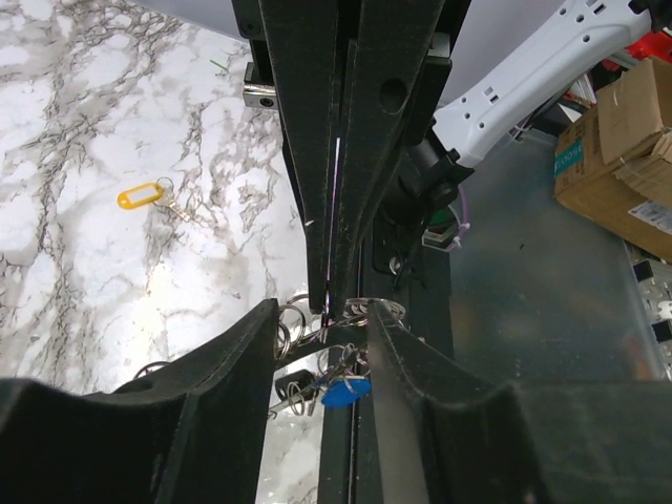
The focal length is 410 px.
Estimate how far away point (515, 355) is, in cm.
53.8
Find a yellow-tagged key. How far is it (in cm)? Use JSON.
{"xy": [145, 193], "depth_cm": 45.9}
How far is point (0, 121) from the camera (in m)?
0.441
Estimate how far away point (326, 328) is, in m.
0.157
